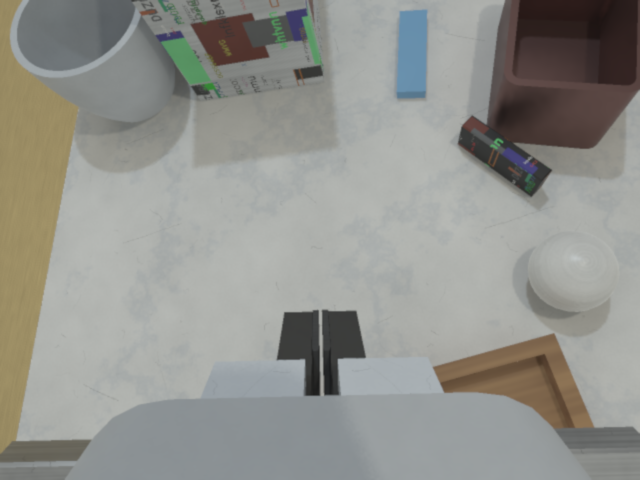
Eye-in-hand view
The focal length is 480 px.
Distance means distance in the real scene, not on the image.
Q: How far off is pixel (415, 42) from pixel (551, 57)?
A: approximately 8 centimeters
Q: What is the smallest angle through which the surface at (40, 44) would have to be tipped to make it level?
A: approximately 87 deg
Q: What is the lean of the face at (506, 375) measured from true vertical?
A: approximately 90 deg
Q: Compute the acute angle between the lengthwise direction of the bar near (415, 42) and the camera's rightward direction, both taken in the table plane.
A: approximately 85 deg
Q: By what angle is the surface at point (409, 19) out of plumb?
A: approximately 90 deg
